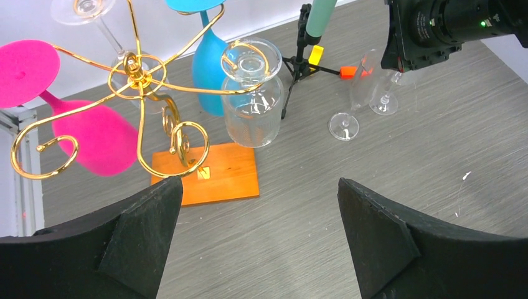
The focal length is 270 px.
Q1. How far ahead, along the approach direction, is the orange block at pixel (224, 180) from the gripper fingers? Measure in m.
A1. 0.213 meters

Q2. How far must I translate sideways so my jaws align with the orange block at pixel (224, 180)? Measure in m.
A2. left 0.074 meters

